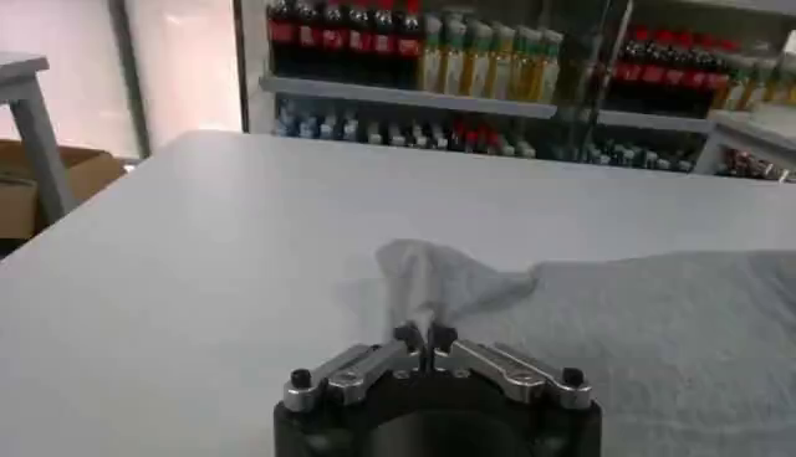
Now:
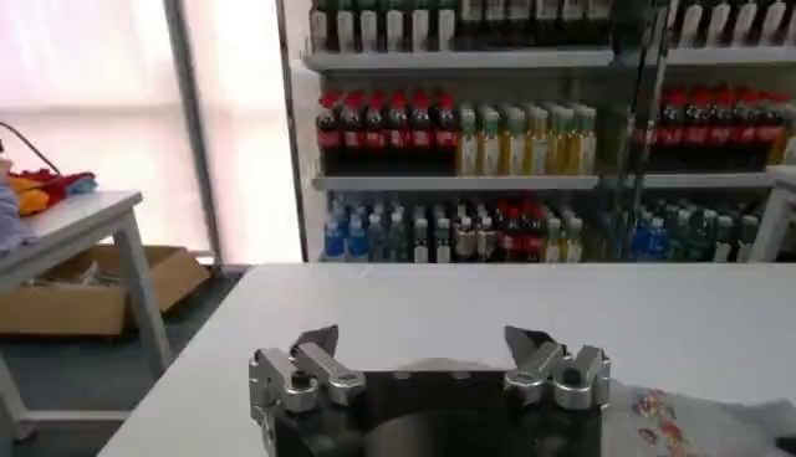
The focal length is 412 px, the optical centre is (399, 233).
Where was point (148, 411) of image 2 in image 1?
[51, 249]
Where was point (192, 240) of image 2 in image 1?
[118, 148]
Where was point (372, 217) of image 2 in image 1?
[323, 128]
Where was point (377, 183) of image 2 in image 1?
[331, 89]
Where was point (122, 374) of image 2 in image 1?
hidden
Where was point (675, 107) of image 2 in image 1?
[638, 43]
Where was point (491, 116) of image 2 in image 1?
[458, 28]
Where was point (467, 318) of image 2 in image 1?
[427, 194]
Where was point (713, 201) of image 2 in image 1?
[654, 147]
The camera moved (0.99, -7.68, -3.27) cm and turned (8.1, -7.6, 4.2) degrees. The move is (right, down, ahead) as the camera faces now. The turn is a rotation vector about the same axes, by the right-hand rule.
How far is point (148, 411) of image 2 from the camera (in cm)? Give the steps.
Same point in image 1: (51, 249)
Lens distortion: small
Without the rotation = (51, 249) rotated by (-8.1, 7.6, -4.2) degrees = (134, 326)
Disparity in y = 326 - 411 = -85 px
Pixels from centre = 326 - 233 = 93 px
Depth = (focal length · move down - pixels from centre · move ahead) / disparity = (412 · (-7.68) - 93 · (-3.27)) / (-85) = (-3164.16 - (-304.11)) / (-85) = -2860.05 / (-85) = 33.6 cm
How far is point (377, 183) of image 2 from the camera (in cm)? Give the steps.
Same point in image 1: (331, 89)
Lens distortion: small
Without the rotation = (331, 89) rotated by (-8.1, 7.6, -4.2) degrees = (380, 156)
Disparity in y = 156 - 183 = -27 px
Pixels from centre = 156 - 233 = -77 px
Depth = (focal length · move down - pixels from centre · move ahead) / disparity = (412 · (-7.68) - (-77) · (-3.27)) / (-27) = (-3164.16 - 251.79) / (-27) = -3415.95 / (-27) = 126.5 cm
